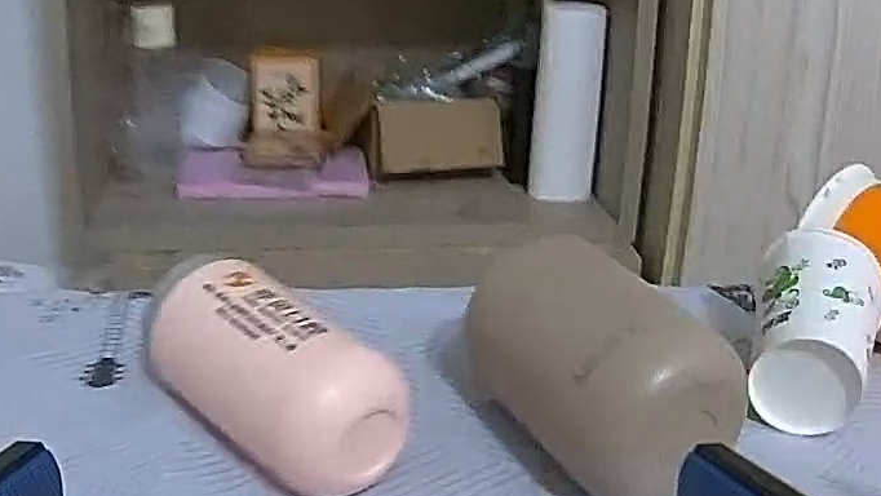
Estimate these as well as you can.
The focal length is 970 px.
Is the pink cup at column 277, row 373 under 3.7cm across?
Answer: no
In the photo, does the pink cup at column 277, row 373 lie right or left of the white paper cup at column 819, row 340?
Answer: left
Would a person carrying the pink cup at column 277, row 373 over to the brown cup at column 598, row 380 have to move it toward the right or the left side of the photo?
Answer: right
